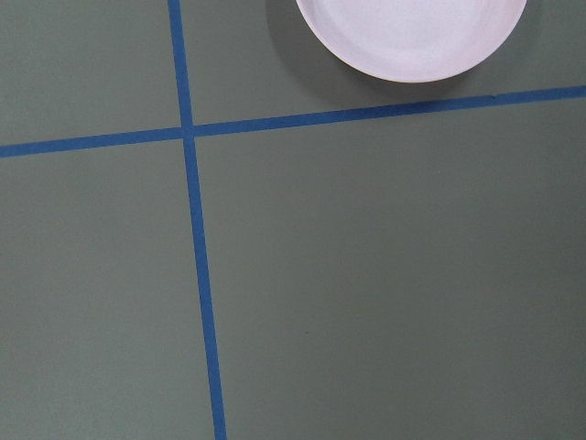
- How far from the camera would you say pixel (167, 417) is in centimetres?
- roughly 37.0 cm
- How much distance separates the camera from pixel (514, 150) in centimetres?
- roughly 37.2 cm
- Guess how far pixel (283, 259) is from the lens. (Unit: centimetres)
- roughly 37.0 cm
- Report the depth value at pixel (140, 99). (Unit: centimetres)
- roughly 36.8 cm
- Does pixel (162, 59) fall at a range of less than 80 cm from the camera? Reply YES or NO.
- YES
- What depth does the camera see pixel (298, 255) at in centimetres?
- roughly 37.1 cm
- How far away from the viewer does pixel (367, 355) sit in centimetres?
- roughly 37.2 cm
